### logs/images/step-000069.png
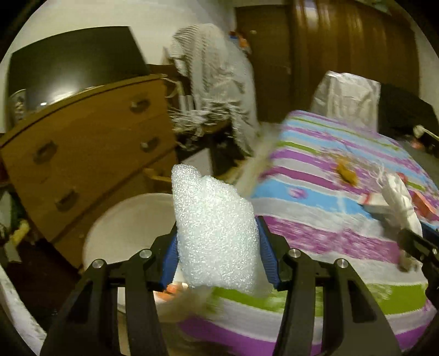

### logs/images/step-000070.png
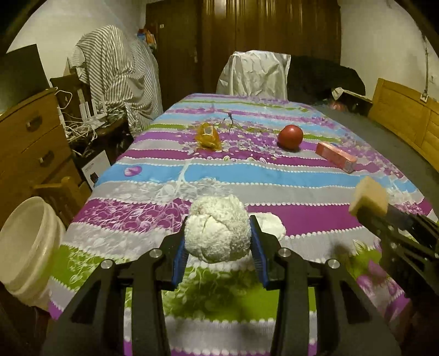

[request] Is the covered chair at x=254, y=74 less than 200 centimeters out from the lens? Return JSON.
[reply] {"answer": true}
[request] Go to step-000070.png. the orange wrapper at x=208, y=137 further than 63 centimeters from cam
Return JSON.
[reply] {"answer": false}
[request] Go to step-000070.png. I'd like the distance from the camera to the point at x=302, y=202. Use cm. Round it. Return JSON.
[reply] {"answer_cm": 26}
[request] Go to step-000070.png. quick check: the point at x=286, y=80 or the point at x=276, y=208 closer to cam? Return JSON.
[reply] {"answer": "point at x=276, y=208"}
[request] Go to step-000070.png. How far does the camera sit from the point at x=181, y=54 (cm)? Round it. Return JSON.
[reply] {"answer_cm": 185}
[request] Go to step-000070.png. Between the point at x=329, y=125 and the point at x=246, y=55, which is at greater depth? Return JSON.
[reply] {"answer": "point at x=246, y=55"}
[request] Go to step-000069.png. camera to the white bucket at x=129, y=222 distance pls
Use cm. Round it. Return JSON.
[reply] {"answer_cm": 32}
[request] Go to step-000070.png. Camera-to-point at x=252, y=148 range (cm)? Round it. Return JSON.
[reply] {"answer_cm": 42}
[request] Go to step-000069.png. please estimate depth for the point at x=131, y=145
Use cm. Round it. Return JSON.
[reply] {"answer_cm": 60}
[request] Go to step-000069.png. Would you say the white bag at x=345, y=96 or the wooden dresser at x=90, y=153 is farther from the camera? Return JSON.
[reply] {"answer": "white bag"}
